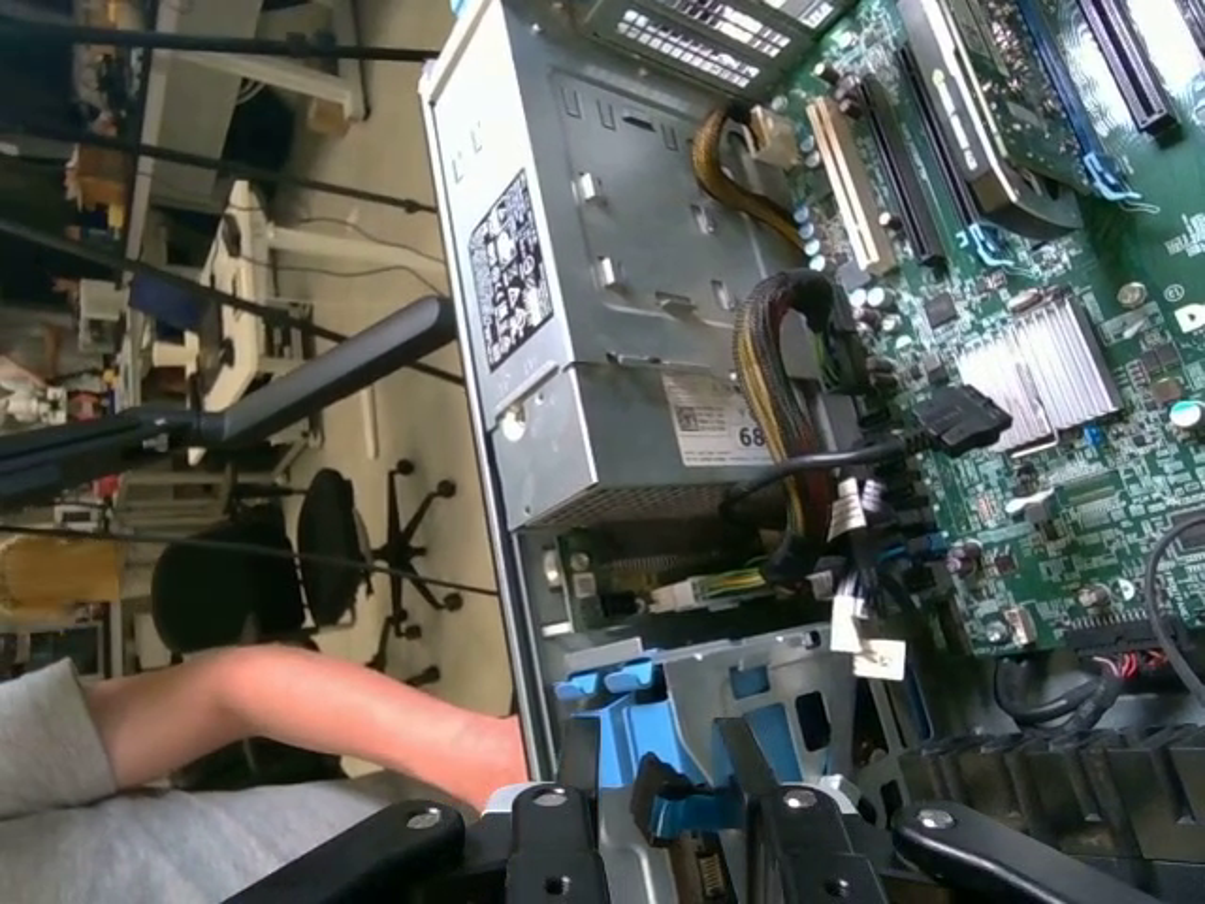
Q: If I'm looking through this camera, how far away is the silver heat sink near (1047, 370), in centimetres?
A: Roughly 26.0 centimeters
